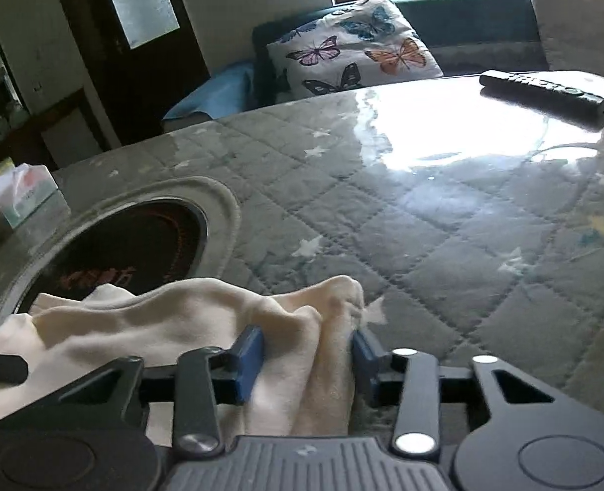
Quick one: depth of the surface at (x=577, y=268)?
I'd estimate 166 mm.

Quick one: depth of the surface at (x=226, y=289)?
I'd estimate 173 mm.

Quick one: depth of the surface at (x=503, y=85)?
I'd estimate 368 mm.

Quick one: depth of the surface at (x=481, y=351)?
I'd estimate 153 mm.

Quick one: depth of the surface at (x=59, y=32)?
I'd estimate 1801 mm.

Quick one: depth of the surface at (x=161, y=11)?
I'd estimate 2034 mm.

